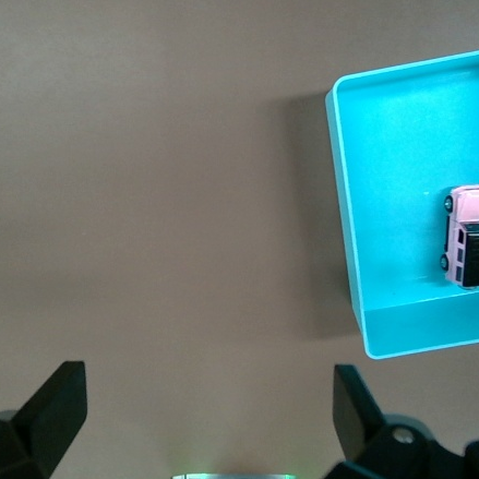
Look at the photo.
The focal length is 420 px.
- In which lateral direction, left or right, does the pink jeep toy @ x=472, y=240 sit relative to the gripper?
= right
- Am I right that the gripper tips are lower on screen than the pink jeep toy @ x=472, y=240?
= yes
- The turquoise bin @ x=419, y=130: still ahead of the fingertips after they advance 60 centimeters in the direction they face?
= no
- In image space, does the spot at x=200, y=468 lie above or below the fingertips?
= below
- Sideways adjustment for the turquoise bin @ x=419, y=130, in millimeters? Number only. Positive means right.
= 224
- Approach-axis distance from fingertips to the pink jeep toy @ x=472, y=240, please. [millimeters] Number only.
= 302
